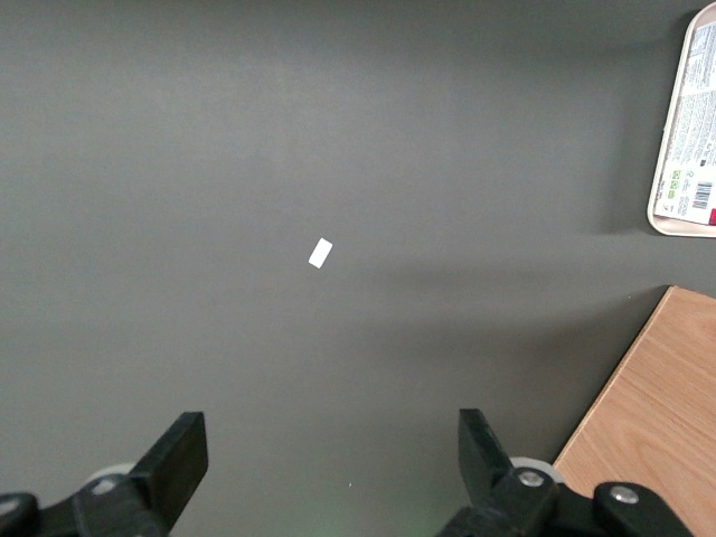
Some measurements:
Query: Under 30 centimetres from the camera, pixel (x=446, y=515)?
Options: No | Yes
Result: No
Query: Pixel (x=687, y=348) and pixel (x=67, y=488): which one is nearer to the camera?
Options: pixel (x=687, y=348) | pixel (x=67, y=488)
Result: pixel (x=687, y=348)
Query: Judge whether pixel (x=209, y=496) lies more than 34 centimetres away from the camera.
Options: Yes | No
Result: Yes
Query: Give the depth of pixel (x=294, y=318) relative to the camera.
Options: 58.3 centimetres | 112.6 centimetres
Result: 58.3 centimetres
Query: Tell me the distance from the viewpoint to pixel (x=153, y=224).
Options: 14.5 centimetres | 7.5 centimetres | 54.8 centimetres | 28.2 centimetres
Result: 54.8 centimetres
